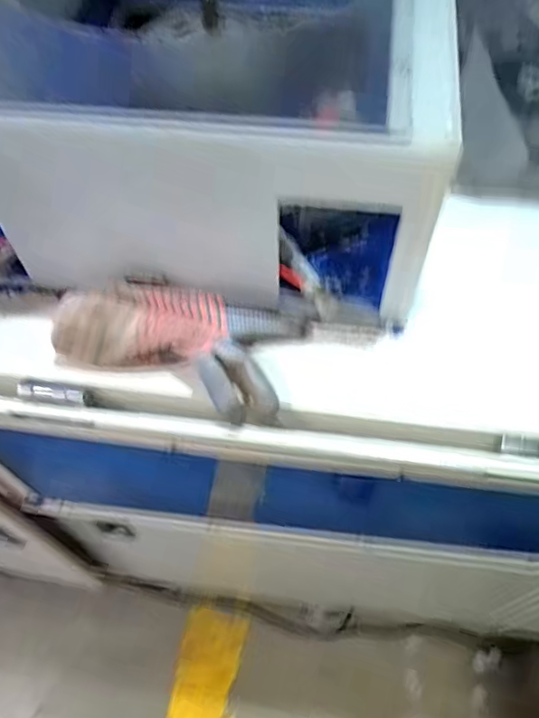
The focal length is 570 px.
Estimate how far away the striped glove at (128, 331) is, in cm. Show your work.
Edge pixels: (52, 325), (227, 325)
True size ~ 14.9 cm
Apparent size = 227 - 52 = 175 px
Depth = focal length * true size / apparent size = 570 * 14.9 / 175 = 48.5 cm
